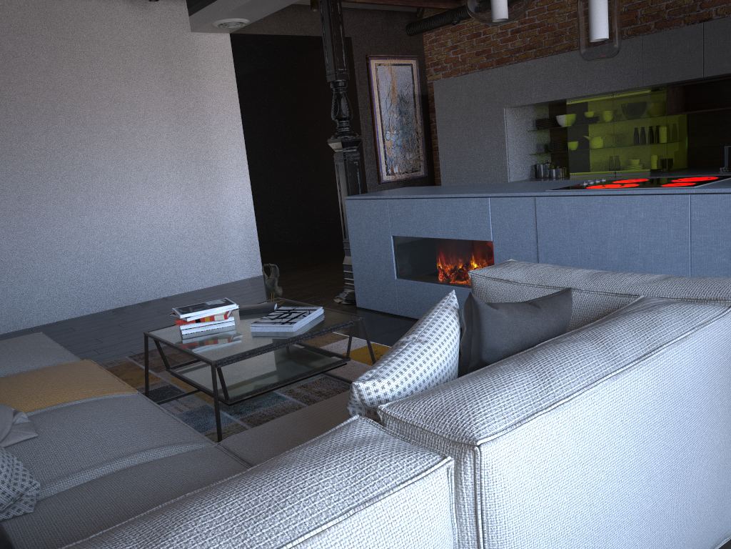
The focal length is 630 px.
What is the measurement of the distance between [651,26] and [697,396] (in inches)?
202

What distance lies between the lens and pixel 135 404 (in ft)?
7.08

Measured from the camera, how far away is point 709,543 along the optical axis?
1.61 m

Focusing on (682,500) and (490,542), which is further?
(682,500)

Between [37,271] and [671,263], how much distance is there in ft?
15.8

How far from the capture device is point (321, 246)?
8336 mm

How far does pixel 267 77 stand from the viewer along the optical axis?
862 centimetres

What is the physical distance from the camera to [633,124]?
5525mm

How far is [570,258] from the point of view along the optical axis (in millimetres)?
3207

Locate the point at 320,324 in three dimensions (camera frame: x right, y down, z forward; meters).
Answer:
(-0.20, 0.21, 2.83)

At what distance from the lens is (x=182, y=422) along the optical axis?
201 centimetres

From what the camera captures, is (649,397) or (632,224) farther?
(632,224)

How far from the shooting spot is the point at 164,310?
17.8 ft

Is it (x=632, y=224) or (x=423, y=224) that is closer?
(x=632, y=224)

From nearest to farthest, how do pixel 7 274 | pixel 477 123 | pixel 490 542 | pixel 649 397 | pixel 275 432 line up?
pixel 490 542 < pixel 649 397 < pixel 275 432 < pixel 7 274 < pixel 477 123

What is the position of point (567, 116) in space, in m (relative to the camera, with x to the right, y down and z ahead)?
(1.92, -1.53, 6.01)

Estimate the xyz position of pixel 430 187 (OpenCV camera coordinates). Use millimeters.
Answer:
(468, -659, 4589)

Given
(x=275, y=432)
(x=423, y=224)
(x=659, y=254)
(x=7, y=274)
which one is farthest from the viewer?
(x=7, y=274)

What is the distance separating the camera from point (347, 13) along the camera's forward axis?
7.02 metres

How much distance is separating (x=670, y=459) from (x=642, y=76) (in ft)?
14.6

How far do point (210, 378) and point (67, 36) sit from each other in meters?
3.88

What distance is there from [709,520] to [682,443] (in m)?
0.29

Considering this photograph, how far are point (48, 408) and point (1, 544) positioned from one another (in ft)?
3.26
